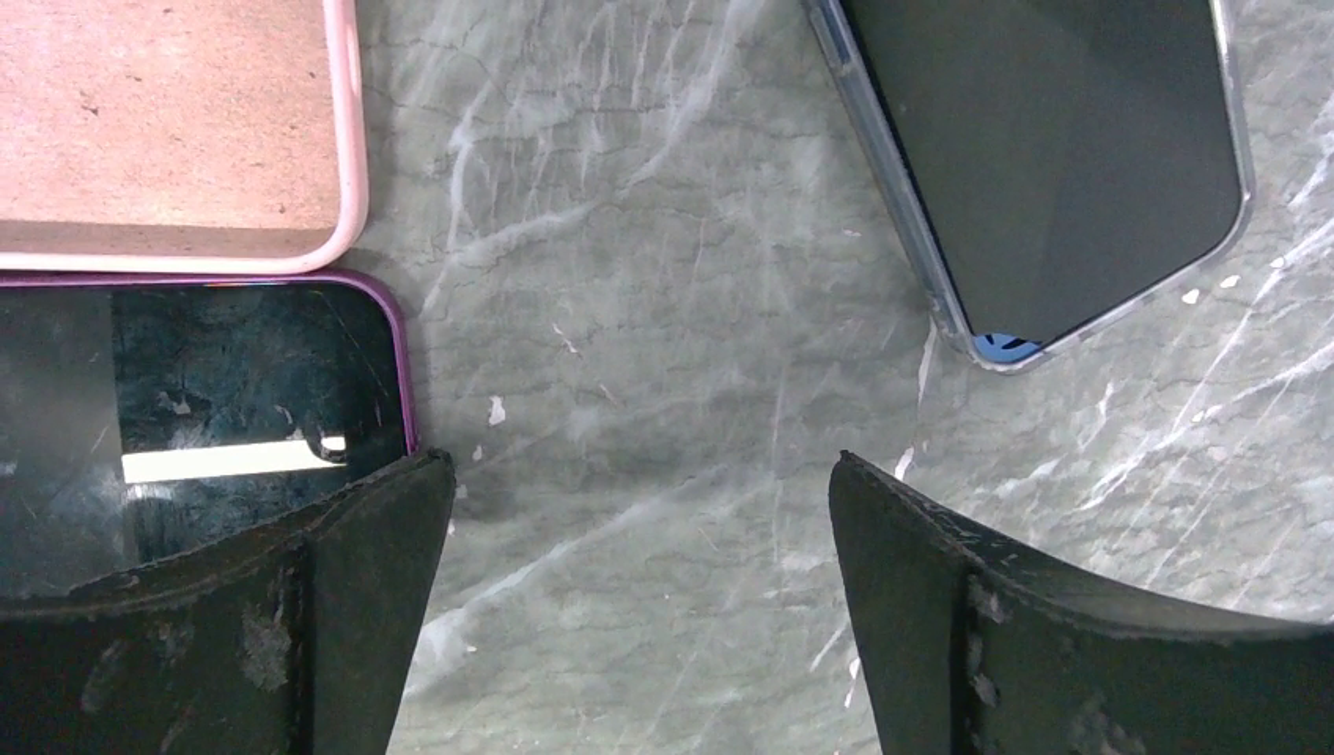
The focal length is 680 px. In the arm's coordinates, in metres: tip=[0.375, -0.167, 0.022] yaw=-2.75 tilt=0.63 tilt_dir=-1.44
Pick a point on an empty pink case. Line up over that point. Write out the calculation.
Empty pink case: at (158, 126)
Going straight down, the gripper lands at: (631, 445)
Gap right in the image ≈ -0.086 m
Gap up in the image ≈ 0.068 m
Image right, in the arm's axes = (cos(yaw), sin(yaw)) = (cos(-2.75), sin(-2.75)) = (-0.924, -0.382)
Image up, in the arm's axes = (-sin(yaw), cos(yaw)) = (0.382, -0.924)
Move = gap right · image right + gap up · image up = -0.086 · (-0.924, -0.382) + 0.068 · (0.382, -0.924) = (0.105, -0.030) m
Goal = tip + move = (0.375, -0.167) + (0.105, -0.030) = (0.480, -0.197) m
Distance to move = √(0.105² + (-0.030)²) = 0.109 m
Lined up before the move (within 0.02 m)? 0.109 ≥ 0.02, so no
